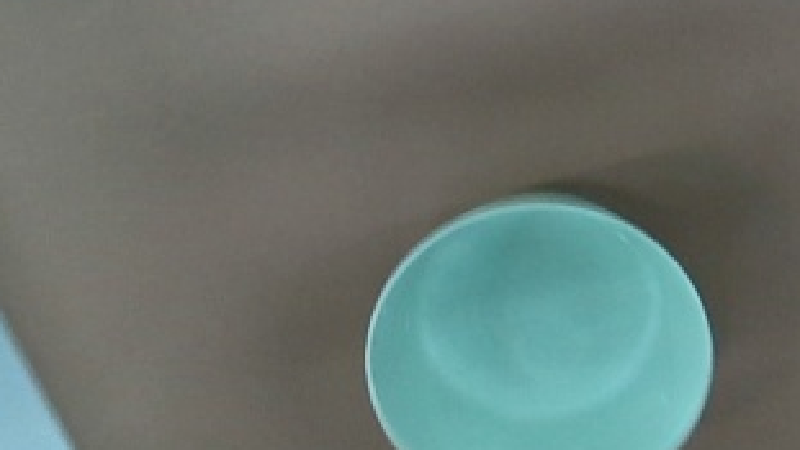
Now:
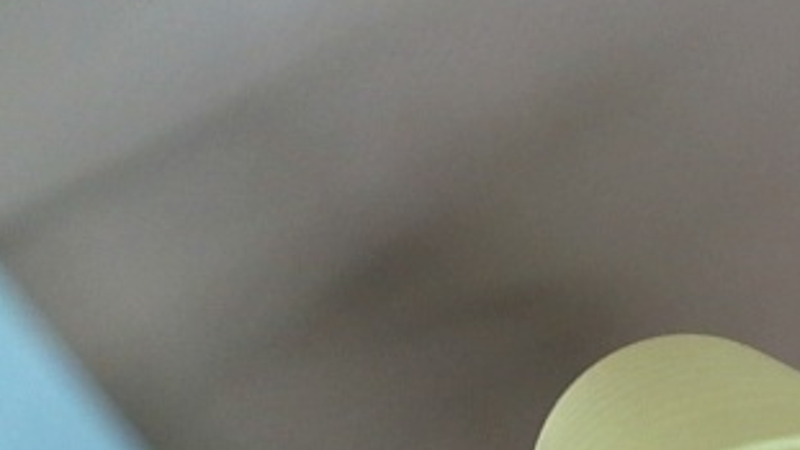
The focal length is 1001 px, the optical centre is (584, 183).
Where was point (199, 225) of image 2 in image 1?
out of view
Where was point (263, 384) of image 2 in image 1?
out of view
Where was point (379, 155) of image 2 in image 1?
out of view
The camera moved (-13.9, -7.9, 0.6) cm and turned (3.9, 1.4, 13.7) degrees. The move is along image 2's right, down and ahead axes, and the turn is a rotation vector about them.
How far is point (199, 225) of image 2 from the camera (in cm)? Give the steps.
In image 1: out of view, so can't triangulate
Estimated depth ≈ 29.2 cm
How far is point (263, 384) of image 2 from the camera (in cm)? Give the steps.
In image 1: out of view, so can't triangulate
Estimated depth ≈ 30.8 cm
